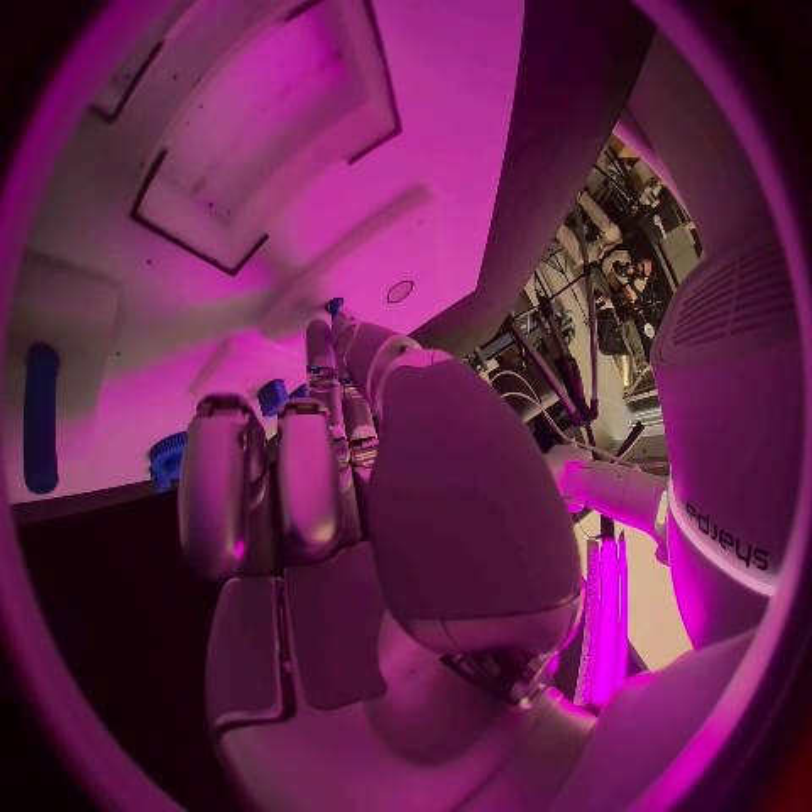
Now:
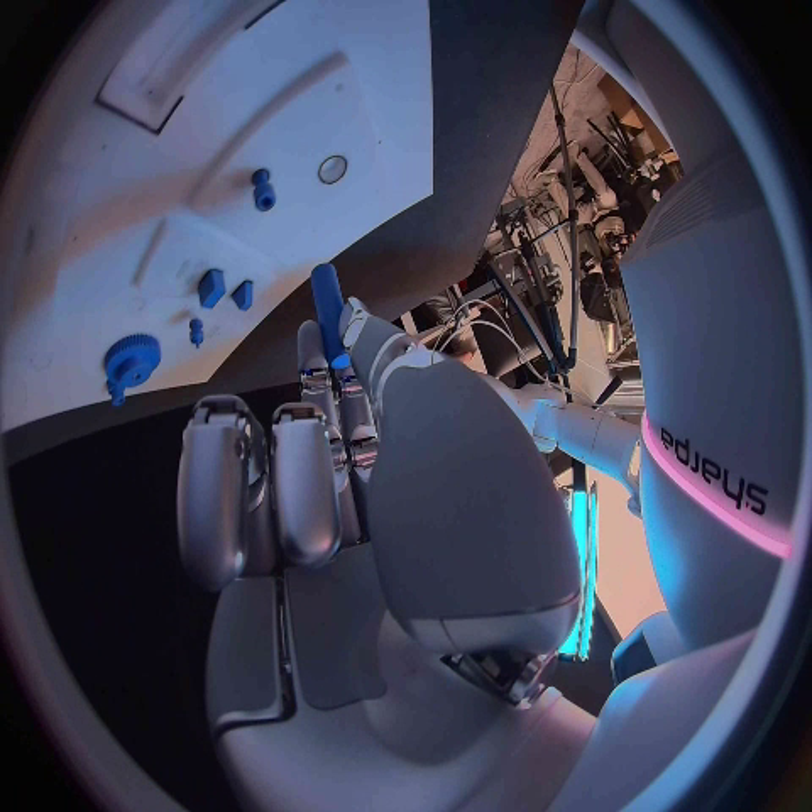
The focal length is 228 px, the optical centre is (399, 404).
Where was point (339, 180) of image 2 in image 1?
[404, 298]
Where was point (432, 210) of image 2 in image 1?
[472, 300]
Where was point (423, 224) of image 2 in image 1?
[462, 311]
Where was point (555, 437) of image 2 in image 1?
[584, 497]
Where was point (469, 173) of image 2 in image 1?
[507, 265]
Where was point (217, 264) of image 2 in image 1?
[280, 375]
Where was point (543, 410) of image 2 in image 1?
[571, 471]
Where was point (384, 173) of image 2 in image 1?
[440, 282]
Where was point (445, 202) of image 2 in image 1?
[484, 291]
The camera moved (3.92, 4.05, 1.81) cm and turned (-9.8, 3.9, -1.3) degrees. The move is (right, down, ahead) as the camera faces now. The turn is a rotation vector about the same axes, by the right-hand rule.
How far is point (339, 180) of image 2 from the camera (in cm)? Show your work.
Match in image 1: (404, 298)
Lens distortion: too large to triangulate
Estimated depth ≈ 13.8 cm
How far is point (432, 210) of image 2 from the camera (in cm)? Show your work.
Match in image 1: (472, 300)
Lens distortion: too large to triangulate
Estimated depth ≈ 24.7 cm
